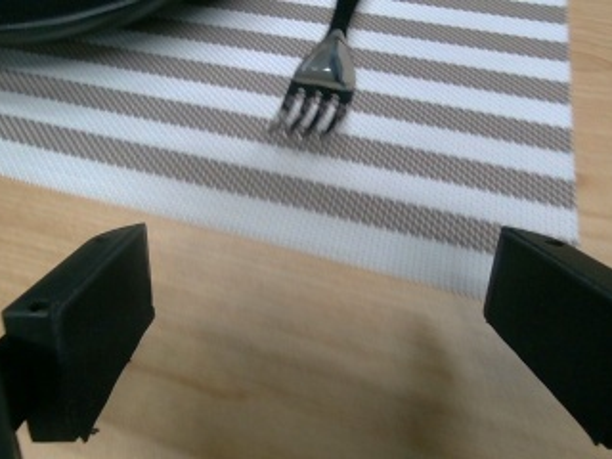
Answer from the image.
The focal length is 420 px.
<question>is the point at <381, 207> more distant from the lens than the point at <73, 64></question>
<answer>no</answer>
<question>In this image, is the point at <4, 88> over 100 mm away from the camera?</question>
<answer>yes</answer>
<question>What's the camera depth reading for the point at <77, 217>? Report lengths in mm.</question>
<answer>134</answer>
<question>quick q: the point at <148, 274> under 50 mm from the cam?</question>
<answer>no</answer>
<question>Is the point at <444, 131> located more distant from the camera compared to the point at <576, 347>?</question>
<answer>yes</answer>
